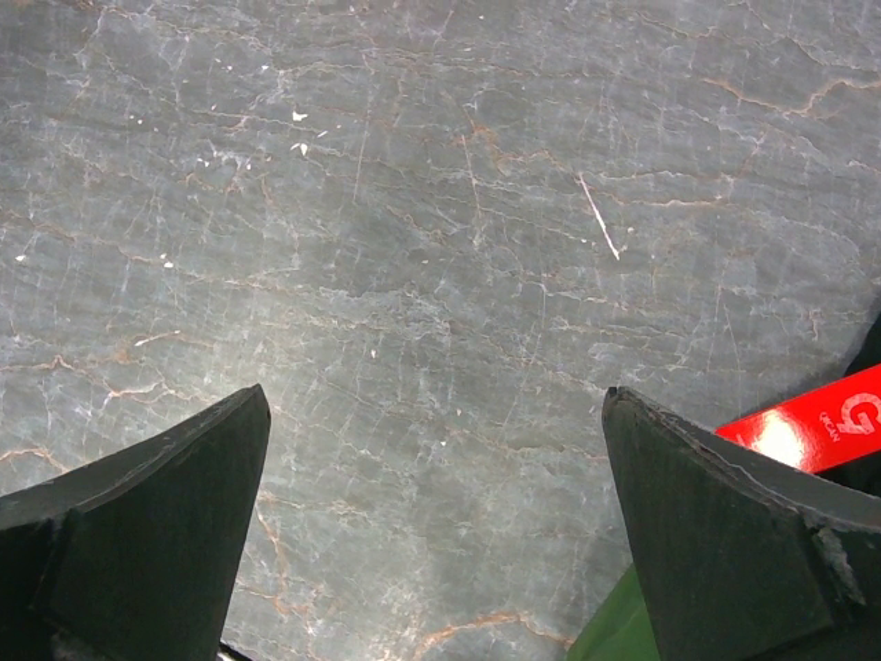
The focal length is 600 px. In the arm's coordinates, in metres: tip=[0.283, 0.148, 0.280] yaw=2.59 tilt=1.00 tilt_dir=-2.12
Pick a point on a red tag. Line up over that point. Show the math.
Red tag: at (862, 413)
Going straight down, the gripper lands at: (443, 400)
Offset right in the picture: about 0.275 m
Offset up in the picture: about -0.010 m
Picture right, in the arm's axes = (cos(yaw), sin(yaw)) = (cos(2.59), sin(2.59)) = (-0.852, 0.524)
Picture up, in the arm's axes = (-sin(yaw), cos(yaw)) = (-0.524, -0.852)
Move = offset right * picture right + offset up * picture up = 0.275 * (-0.852, 0.524) + (-0.010) * (-0.524, -0.852) = (-0.229, 0.153) m
Target = tip + move = (0.283, 0.148) + (-0.229, 0.153) = (0.054, 0.301) m
Distance to move = sqrt((-0.229)^2 + 0.153^2) = 0.275 m
Lined up to begin with (within 0.02 m)? 0.275 >= 0.02, so no
